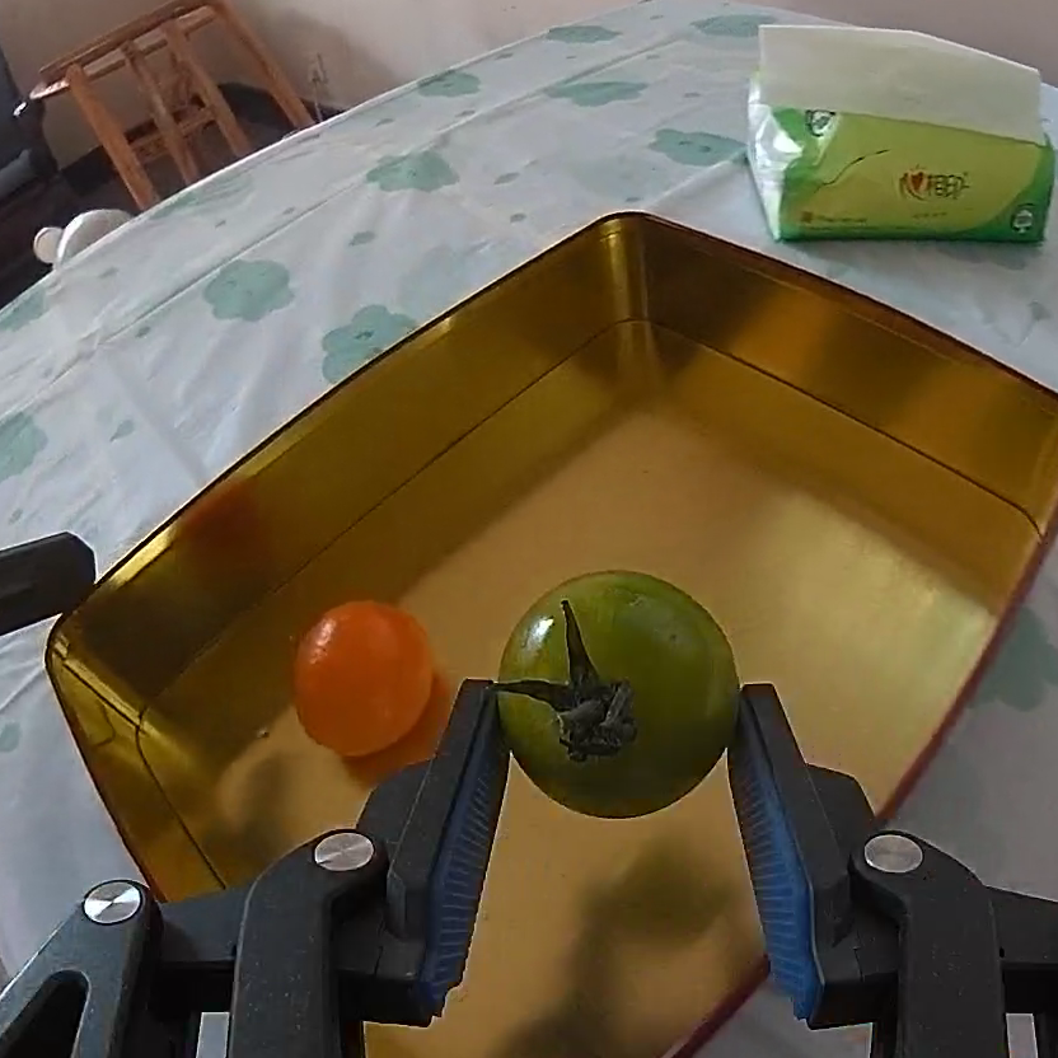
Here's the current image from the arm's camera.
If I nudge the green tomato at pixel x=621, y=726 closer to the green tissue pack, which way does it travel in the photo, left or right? Right
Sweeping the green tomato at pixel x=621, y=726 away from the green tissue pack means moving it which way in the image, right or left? Left
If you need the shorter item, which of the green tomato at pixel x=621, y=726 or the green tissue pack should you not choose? The green tissue pack
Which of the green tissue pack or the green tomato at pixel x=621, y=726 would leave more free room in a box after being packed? The green tomato
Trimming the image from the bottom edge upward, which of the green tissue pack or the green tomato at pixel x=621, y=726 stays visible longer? The green tissue pack
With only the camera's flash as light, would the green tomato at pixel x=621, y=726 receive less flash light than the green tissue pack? No
